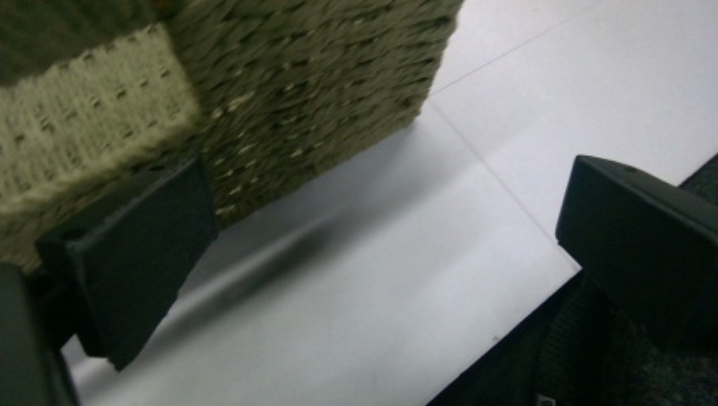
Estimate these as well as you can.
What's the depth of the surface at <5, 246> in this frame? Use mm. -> 89 mm
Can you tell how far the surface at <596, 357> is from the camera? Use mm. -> 142 mm
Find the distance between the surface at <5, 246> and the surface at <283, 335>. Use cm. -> 8.5 cm
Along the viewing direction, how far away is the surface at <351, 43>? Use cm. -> 10.6 cm
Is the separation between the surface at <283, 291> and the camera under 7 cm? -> No
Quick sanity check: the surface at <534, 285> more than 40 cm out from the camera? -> No
